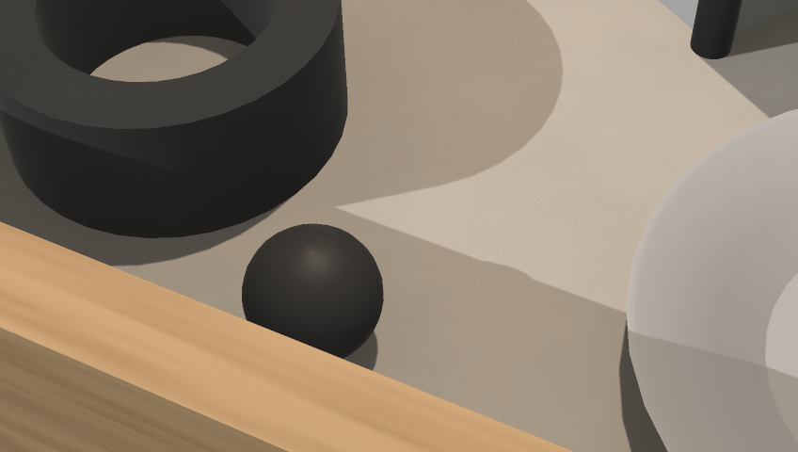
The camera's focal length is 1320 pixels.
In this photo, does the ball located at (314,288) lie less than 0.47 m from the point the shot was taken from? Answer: Yes
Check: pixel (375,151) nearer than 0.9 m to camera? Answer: Yes
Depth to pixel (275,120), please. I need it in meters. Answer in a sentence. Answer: The camera sees pixel (275,120) at a depth of 0.393 m.
